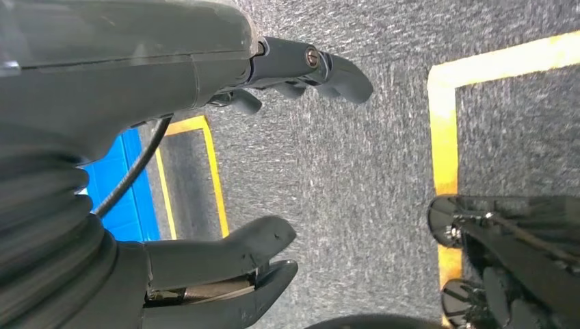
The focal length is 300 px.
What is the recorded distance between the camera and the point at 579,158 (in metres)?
0.341

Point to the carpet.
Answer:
(356,172)
